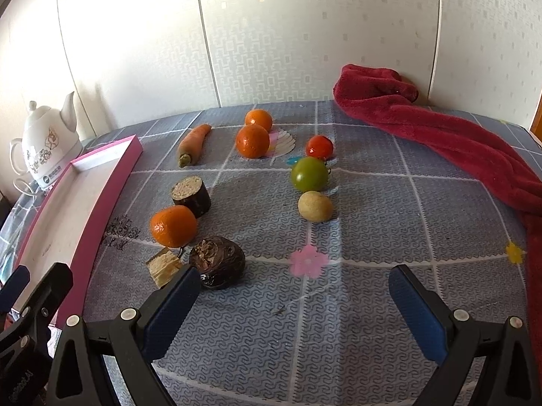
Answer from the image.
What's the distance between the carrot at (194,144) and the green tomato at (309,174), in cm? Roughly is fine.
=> 15
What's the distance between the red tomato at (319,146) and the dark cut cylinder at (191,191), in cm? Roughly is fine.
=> 14
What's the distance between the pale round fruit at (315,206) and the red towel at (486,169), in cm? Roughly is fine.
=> 21
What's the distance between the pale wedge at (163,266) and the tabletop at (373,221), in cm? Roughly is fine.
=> 17
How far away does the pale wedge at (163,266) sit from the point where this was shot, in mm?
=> 137
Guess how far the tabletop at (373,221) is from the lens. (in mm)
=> 191
